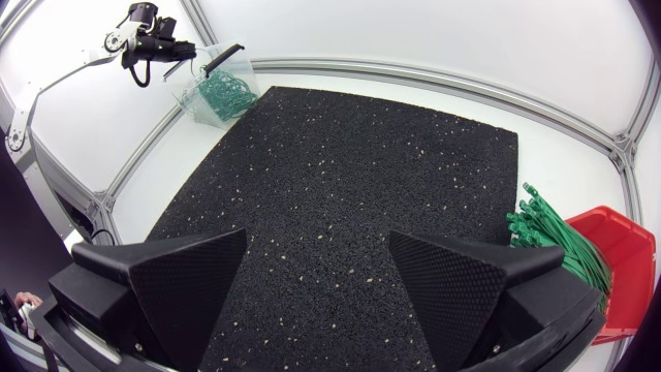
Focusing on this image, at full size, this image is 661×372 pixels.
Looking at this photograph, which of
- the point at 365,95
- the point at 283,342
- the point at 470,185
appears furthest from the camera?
the point at 365,95

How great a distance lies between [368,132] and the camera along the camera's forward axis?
409 millimetres

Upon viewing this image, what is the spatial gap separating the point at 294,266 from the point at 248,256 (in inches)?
3.05

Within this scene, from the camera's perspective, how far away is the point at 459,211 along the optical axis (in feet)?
0.922

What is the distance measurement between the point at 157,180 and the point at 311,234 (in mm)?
488

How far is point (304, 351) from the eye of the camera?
8.92 inches

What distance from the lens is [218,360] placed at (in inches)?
9.15

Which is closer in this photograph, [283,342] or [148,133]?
[283,342]

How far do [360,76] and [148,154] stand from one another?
717 mm

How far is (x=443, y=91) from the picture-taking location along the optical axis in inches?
17.38

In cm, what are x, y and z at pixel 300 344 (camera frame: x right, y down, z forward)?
(-2.6, 20.9, 23.3)

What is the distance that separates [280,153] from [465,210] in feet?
1.082

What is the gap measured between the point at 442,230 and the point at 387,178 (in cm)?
11.5

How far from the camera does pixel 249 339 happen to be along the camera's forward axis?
24.7cm

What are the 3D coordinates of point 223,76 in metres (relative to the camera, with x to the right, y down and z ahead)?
(-0.228, -0.229, 0.485)

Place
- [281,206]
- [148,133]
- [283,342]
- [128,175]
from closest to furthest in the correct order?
[283,342] < [281,206] < [128,175] < [148,133]

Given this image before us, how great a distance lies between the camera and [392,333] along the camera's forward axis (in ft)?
0.712

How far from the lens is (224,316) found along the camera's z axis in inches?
10.77

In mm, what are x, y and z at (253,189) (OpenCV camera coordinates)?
(-118, 27, 401)

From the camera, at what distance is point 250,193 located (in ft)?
1.300

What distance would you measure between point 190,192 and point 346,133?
34.3 cm

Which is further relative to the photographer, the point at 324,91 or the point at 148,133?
the point at 148,133

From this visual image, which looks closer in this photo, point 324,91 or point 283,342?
point 283,342
